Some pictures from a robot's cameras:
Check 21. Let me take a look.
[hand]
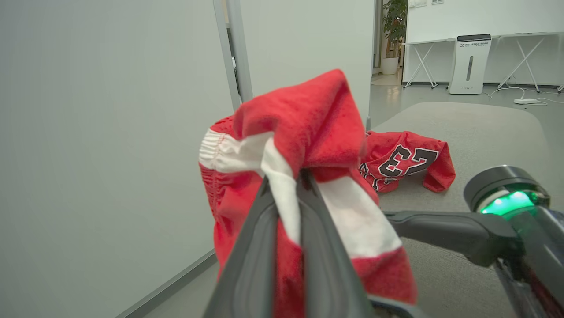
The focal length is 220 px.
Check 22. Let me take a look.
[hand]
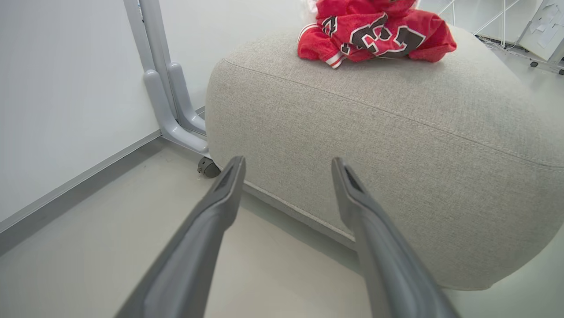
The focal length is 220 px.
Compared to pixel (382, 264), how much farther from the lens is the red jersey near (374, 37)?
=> About 19.6 cm
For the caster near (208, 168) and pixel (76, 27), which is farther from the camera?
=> The caster near (208, 168)
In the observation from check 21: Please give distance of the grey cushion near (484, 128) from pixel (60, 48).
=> About 108.5 cm
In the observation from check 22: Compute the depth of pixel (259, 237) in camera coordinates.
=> About 44.6 cm
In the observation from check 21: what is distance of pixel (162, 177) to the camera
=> About 53.7 cm
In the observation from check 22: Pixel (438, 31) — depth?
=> About 27.5 cm
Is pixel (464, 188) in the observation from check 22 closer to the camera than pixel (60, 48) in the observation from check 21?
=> Yes
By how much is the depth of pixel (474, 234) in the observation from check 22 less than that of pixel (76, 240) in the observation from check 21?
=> 18.9 cm
